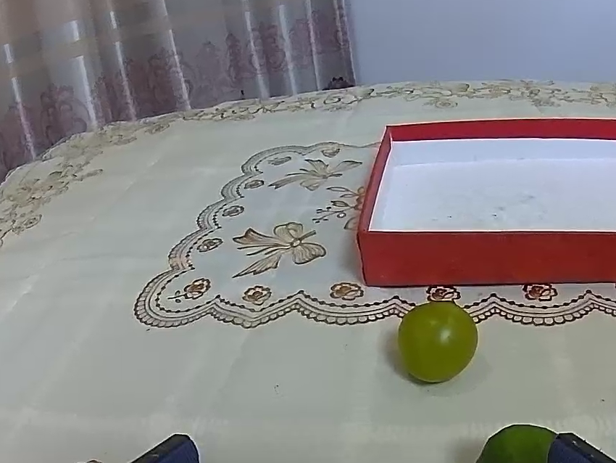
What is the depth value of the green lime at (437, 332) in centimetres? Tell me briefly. 22.5 centimeters from the camera.
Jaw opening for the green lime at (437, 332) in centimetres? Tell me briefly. 3.4 centimeters
